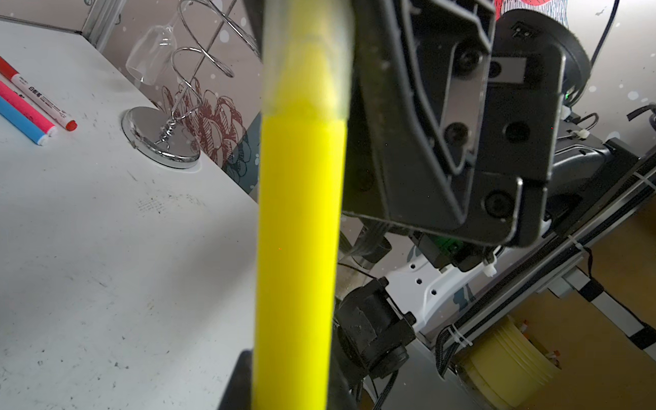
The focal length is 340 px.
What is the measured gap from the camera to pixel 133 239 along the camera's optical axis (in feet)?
1.339

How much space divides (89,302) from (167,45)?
426 mm

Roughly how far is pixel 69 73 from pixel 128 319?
0.457 metres

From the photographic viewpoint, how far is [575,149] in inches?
13.76

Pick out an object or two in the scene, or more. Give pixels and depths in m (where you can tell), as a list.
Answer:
- red cap (3, 66): 0.414 m
- translucent whitish pen cap (306, 29)

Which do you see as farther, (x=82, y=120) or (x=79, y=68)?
(x=79, y=68)

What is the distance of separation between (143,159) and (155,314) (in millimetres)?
269

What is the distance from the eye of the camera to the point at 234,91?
707mm

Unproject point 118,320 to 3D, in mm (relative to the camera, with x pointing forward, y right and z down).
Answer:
(331, -210, 108)

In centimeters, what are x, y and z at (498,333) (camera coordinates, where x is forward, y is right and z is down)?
(74.5, 32.5, 22.8)

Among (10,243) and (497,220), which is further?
(10,243)

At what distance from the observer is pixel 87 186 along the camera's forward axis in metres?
0.405

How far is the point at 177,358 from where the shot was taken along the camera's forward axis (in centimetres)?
35.3

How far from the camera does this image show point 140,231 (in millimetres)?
425

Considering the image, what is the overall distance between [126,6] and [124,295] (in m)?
0.666

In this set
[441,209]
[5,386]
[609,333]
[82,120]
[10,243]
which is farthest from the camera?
[609,333]

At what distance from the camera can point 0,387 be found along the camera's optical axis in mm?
234

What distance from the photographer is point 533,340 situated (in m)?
0.791
